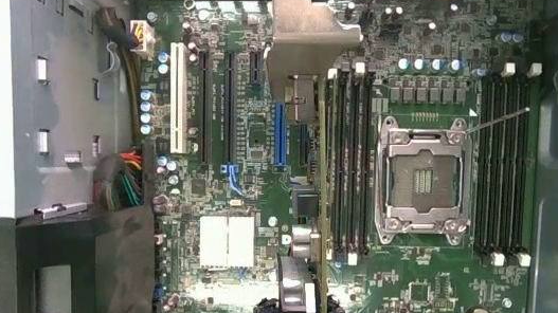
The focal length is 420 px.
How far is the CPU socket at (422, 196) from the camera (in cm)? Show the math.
True size ≈ 8.3 cm
Endpoints: (421, 233), (424, 130)
Apparent size = √((424 - 421)² + (233 - 130)²) = 103 px
Depth = focal length × true size / apparent size = 420 × 8.3 / 103 = 33.8 cm
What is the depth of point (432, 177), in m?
0.335
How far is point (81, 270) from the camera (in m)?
0.226
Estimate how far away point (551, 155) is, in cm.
32.0
